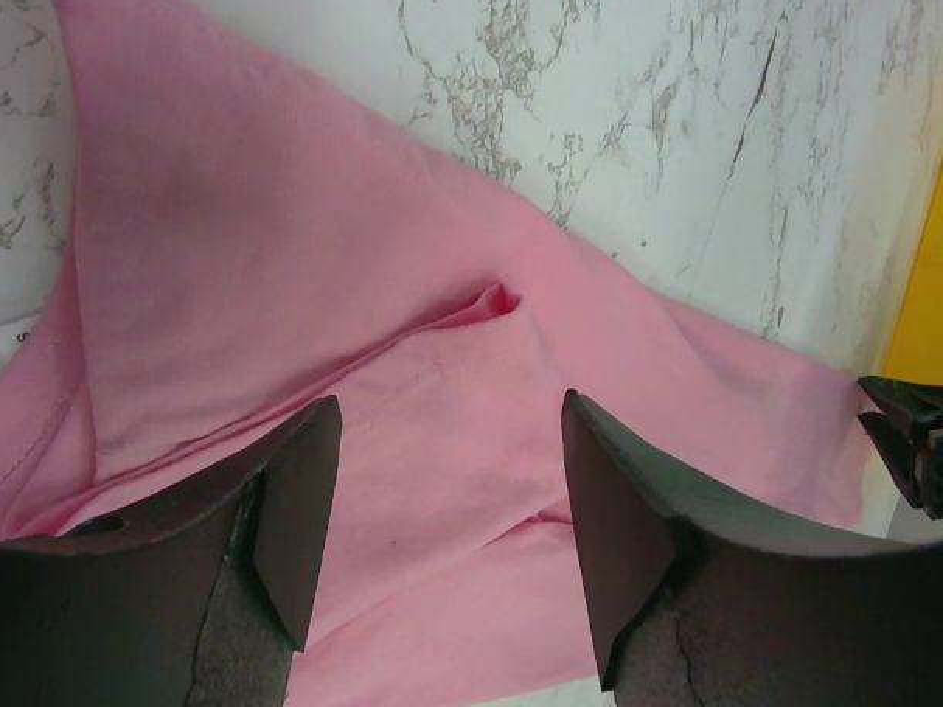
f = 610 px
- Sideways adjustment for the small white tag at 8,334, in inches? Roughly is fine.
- That's 4 in to the left.
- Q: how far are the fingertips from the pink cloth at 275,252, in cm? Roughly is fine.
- About 7 cm.
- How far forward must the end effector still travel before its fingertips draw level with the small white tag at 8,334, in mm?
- 16 mm forward.
